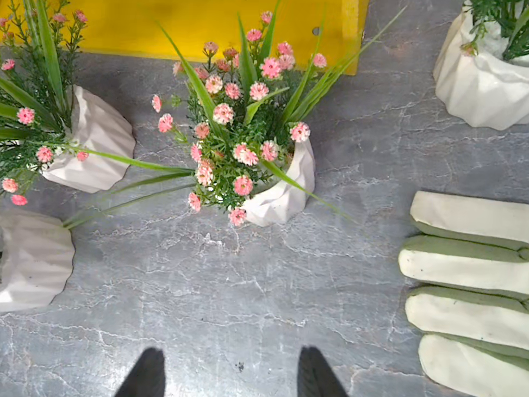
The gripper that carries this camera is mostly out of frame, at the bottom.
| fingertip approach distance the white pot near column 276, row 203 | 16.6 cm |
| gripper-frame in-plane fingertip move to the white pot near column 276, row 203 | right 3.5 cm and down 5.6 cm |
